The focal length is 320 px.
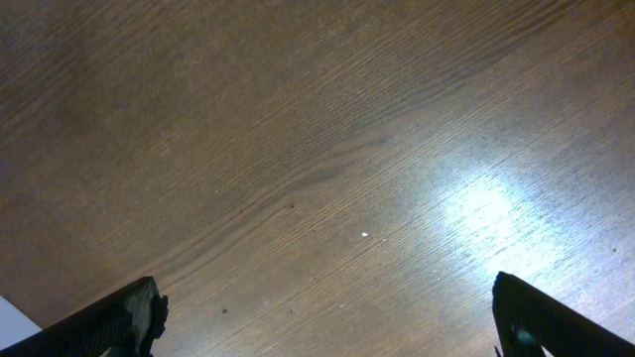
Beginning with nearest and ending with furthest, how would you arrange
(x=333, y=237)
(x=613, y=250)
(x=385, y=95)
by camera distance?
(x=385, y=95), (x=333, y=237), (x=613, y=250)

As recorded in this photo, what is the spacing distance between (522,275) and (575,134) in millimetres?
138

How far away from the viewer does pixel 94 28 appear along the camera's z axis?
0.237m

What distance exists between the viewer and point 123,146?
25.5 cm

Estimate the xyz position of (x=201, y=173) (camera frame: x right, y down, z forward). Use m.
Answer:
(-0.093, -0.003, 0.264)

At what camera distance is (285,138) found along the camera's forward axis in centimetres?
26.3

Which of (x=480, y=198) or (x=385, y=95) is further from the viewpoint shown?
(x=480, y=198)

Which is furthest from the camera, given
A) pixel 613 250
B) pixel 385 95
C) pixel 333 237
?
pixel 613 250

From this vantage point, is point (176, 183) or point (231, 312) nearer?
point (176, 183)

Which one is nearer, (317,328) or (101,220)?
(101,220)

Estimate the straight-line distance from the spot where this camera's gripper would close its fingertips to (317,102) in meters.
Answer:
0.189

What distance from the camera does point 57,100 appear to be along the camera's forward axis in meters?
0.245

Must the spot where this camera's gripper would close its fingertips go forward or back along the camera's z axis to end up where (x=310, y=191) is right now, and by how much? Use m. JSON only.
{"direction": "forward", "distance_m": 0.179}

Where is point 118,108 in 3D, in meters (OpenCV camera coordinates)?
(-0.153, -0.054, 0.249)

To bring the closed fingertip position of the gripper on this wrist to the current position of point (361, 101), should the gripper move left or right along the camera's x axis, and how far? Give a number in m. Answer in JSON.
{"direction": "right", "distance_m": 0.038}

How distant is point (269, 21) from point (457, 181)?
0.672ft

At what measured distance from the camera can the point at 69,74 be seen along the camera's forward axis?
24.2 centimetres

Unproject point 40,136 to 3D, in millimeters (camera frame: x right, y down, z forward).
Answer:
(-215, -32, 250)

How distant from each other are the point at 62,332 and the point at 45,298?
0.293m

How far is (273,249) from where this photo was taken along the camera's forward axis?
11.12 inches

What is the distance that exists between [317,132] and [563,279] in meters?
0.279

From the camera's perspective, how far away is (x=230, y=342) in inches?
11.80

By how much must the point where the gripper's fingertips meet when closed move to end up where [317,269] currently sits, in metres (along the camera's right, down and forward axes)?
(0.002, 0.048, 0.195)

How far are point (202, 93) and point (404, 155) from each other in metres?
0.171

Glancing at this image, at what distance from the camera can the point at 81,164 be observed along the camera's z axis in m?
0.256

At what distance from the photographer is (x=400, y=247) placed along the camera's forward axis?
0.291 m

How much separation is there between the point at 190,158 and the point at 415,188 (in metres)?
0.190
